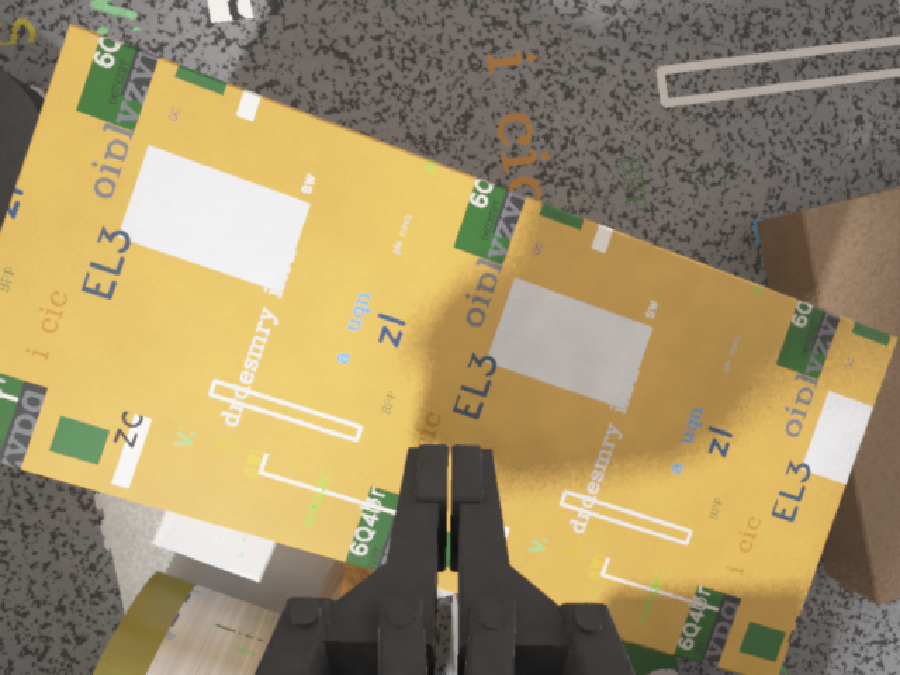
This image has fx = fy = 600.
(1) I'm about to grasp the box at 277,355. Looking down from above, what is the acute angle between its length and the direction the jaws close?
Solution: Around 18 degrees.
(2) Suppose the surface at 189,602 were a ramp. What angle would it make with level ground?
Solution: Around 80 degrees.
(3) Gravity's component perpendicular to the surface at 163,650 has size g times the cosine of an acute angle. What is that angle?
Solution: Around 42 degrees.
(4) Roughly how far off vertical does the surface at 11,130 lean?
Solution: Around 90 degrees.
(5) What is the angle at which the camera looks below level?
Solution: Around 83 degrees.
